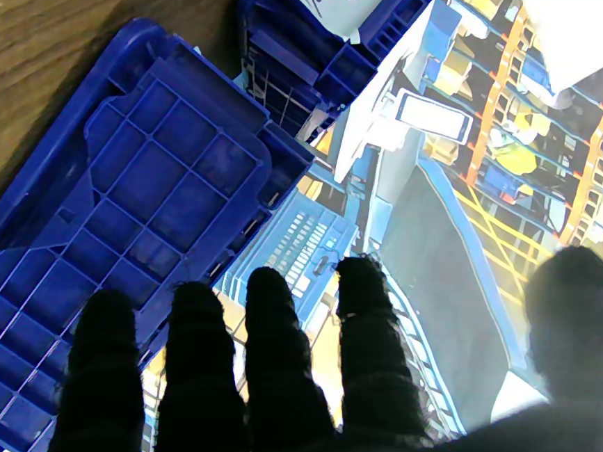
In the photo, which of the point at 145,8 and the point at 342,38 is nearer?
the point at 145,8

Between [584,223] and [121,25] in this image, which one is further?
[584,223]

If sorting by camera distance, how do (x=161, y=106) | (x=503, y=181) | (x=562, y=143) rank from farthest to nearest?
(x=562, y=143), (x=503, y=181), (x=161, y=106)

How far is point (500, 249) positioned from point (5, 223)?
66.9 centimetres

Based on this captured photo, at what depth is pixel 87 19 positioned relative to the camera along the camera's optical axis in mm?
190

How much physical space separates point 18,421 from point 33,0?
244 mm

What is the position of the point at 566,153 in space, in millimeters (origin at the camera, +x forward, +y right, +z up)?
(808, 530, 147)

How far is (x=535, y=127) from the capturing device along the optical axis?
0.805 m

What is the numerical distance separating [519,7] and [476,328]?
0.826m

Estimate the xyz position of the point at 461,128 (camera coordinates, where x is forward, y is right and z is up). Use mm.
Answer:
(731, 295, 182)

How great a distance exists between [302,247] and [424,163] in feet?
0.930

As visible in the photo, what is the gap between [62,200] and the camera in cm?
20.4

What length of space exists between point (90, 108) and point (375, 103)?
55.5 centimetres

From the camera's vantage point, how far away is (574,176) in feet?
2.589

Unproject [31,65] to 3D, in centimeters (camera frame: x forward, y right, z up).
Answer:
(17.7, -13.6, 8.1)

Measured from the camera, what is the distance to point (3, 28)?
14.9 cm

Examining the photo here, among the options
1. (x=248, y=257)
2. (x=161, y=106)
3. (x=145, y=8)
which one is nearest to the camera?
(x=161, y=106)

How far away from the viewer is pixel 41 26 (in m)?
0.166

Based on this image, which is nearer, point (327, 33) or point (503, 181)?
point (327, 33)

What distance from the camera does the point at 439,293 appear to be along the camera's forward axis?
22.86 inches

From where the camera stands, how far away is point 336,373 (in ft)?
1.579

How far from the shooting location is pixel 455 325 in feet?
1.875

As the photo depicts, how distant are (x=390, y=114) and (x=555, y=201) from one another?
35.0 cm
